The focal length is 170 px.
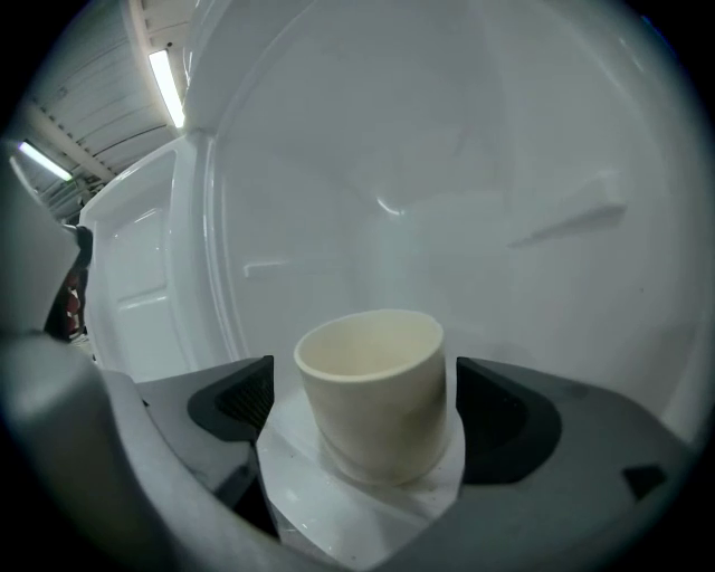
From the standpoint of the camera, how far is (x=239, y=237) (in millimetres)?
149

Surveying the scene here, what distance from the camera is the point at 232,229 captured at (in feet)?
0.469

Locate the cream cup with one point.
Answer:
[375, 387]

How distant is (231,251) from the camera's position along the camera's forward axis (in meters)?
0.144
